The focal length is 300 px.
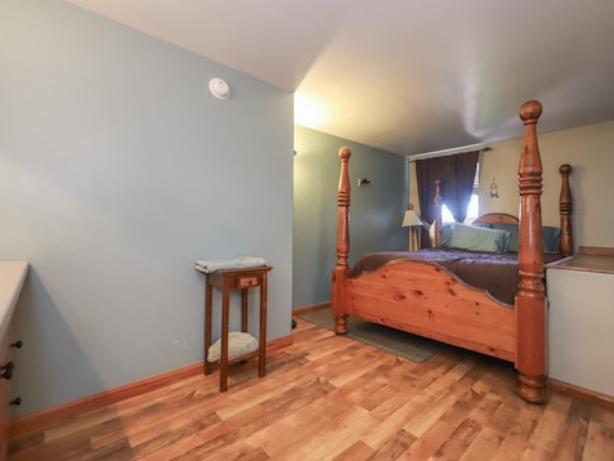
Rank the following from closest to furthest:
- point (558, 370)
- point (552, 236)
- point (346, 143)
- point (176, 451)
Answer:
1. point (176, 451)
2. point (558, 370)
3. point (552, 236)
4. point (346, 143)

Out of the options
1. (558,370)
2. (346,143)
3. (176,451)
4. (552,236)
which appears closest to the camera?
(176,451)

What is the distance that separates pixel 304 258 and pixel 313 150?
1.24 m

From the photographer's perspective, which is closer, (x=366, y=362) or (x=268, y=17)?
(x=268, y=17)

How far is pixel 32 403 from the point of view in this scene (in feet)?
5.32

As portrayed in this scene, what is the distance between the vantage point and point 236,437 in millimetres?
1450

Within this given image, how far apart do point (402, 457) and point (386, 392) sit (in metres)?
0.50

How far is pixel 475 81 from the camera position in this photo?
6.94 feet

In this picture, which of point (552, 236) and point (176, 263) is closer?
point (176, 263)

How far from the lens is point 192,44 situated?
1925 mm

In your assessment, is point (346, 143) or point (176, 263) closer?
point (176, 263)

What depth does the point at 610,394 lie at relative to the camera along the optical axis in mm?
1448

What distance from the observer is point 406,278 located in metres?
2.28

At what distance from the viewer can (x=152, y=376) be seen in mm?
1918

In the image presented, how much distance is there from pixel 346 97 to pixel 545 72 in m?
1.48

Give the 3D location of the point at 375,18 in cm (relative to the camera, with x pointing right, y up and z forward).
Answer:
(38, 114, 156)

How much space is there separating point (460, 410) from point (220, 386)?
4.46 ft

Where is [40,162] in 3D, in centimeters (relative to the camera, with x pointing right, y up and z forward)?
(-125, 33, 162)

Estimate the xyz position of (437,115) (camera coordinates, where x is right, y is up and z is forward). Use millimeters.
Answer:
(1307, 1144, 2803)

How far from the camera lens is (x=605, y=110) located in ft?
7.93

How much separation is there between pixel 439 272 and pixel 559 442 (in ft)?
3.50

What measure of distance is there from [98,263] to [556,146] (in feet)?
14.0

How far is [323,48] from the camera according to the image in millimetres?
1863
